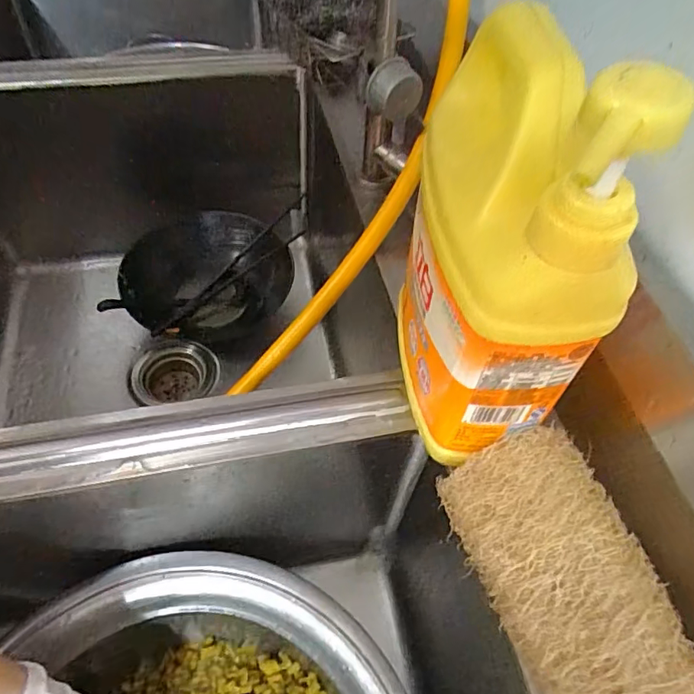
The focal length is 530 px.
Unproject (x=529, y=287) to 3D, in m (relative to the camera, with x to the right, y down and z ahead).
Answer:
(0.067, -0.022, 0.198)

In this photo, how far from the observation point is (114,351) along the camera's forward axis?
27.61 inches

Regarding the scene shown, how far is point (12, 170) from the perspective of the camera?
674 mm

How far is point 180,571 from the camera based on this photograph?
43.8cm

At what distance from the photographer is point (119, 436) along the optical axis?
1.112 ft

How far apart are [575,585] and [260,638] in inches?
13.21

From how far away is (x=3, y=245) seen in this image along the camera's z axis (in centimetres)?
75.5

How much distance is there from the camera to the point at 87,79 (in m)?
0.572

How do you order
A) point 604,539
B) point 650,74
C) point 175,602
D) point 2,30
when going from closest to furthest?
point 650,74
point 604,539
point 175,602
point 2,30

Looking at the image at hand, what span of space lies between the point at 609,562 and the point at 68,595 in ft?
1.331

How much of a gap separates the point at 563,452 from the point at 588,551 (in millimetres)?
50

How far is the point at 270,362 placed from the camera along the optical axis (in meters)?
0.471

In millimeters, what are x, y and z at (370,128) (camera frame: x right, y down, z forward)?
(22, -207, 512)

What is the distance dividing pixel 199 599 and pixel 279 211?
0.570 metres

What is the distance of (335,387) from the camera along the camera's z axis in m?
0.377

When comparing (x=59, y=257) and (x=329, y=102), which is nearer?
(x=329, y=102)

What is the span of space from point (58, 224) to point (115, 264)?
0.304 feet

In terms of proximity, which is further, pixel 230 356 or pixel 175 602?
pixel 230 356

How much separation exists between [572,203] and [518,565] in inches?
7.22

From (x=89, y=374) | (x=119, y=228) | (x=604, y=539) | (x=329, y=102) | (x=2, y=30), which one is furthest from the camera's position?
(x=2, y=30)

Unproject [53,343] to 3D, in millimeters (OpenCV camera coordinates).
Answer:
(-410, -4, 723)

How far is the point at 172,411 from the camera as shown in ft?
1.168

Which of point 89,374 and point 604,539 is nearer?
point 604,539
